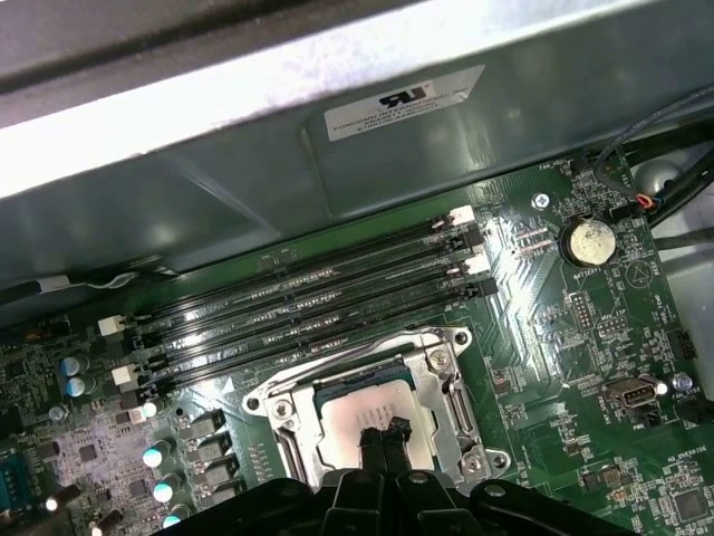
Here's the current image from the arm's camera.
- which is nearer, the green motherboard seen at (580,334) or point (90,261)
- point (90,261)
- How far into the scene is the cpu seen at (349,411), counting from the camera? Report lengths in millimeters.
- 185 mm
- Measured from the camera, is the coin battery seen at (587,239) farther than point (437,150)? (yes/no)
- yes
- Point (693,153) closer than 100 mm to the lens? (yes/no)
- no
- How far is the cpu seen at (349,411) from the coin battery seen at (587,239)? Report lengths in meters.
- 0.126 m
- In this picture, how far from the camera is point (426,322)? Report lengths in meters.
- 0.193 m
